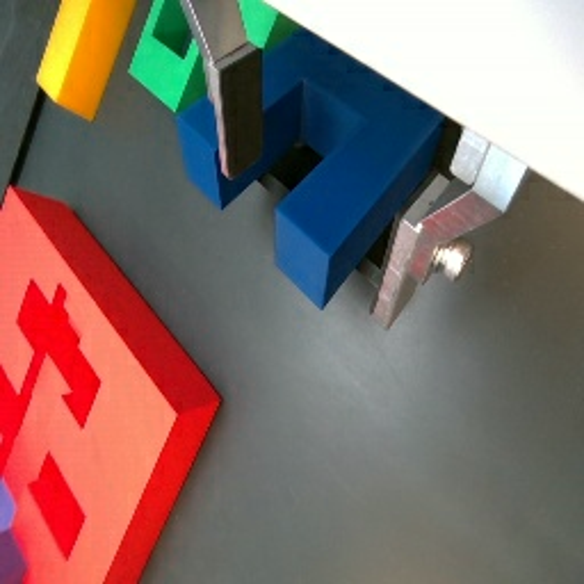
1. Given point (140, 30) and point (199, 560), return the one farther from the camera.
point (140, 30)
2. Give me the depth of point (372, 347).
9.0 inches
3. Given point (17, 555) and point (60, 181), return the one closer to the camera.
point (17, 555)
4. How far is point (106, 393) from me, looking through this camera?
9.9 inches
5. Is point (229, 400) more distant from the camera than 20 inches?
nope
